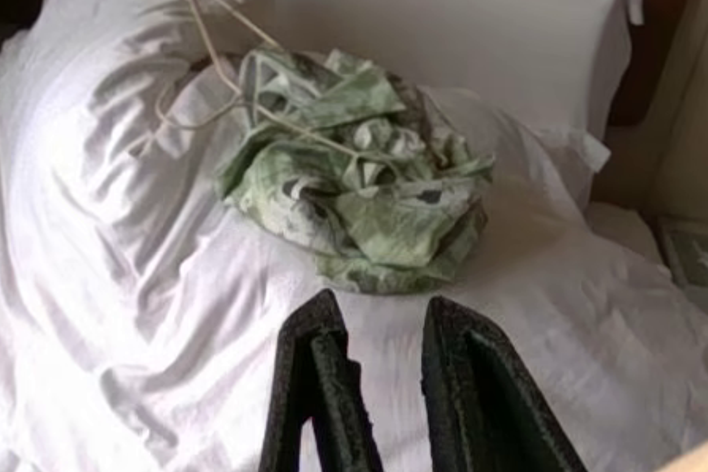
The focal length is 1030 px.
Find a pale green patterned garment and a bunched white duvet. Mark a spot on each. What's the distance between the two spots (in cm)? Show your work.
Pale green patterned garment: at (355, 175), depth ~ 94.9 cm
Bunched white duvet: at (92, 270), depth ~ 98.6 cm
Difference in the image plane ~ 26.5 cm
Depth difference = 98.6 - 94.9 = 3.7 cm
Straight-line distance = sqrt(difference in the image plane**2 + depth difference**2) = sqrt(26.5**2 + 3.7**2) = 26.8 cm
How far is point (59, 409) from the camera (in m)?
1.03
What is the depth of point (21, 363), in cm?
106.7
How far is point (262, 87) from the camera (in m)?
1.00
